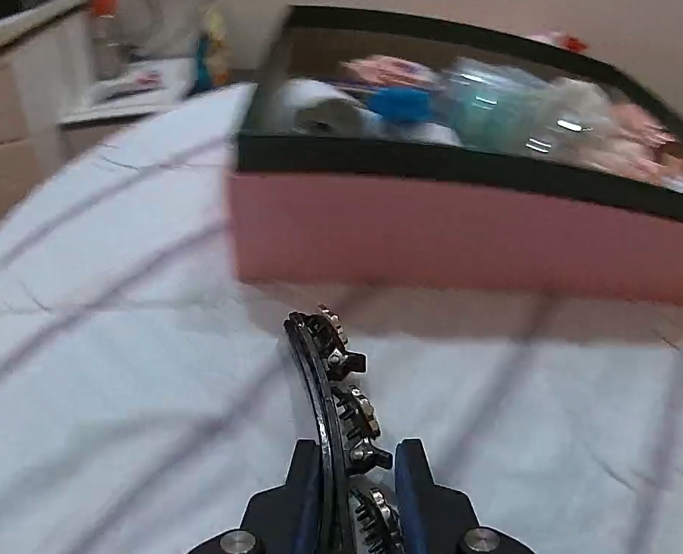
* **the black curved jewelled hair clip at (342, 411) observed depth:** 0.128 m.
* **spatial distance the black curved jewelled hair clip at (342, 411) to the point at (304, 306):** 0.045 m.
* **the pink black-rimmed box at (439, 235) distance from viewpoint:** 0.159 m.
